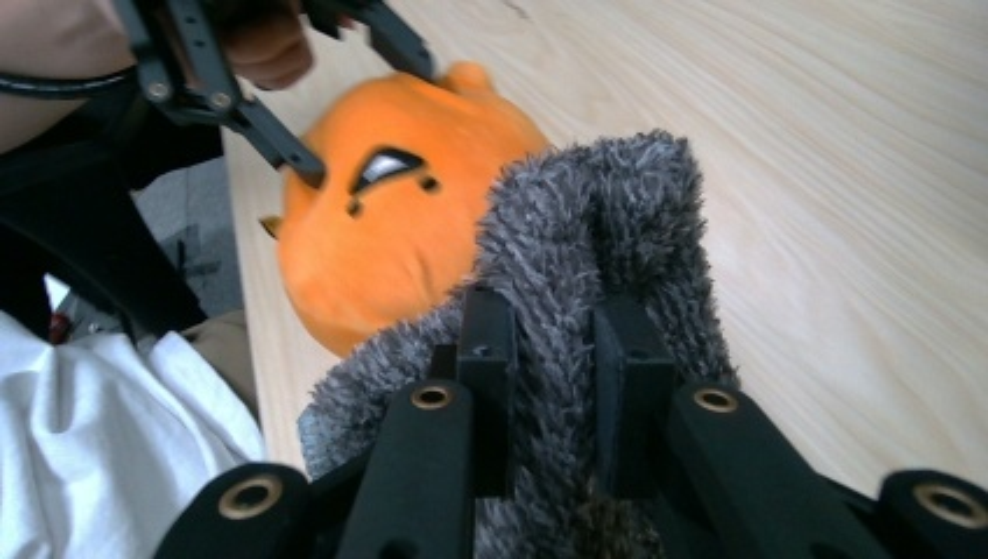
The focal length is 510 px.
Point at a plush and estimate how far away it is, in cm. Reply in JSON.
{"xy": [415, 140], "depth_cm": 18.1}
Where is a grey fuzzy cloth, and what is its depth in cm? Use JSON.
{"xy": [590, 227], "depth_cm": 9.2}
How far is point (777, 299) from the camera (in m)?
0.22
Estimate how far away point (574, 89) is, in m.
0.34
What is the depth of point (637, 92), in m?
0.32
